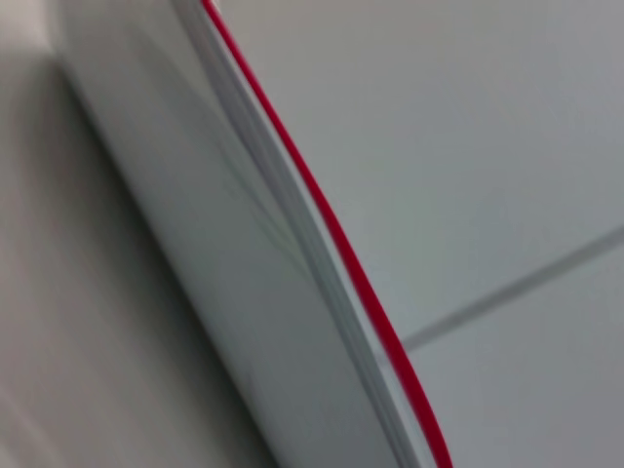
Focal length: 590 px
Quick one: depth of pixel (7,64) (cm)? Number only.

32

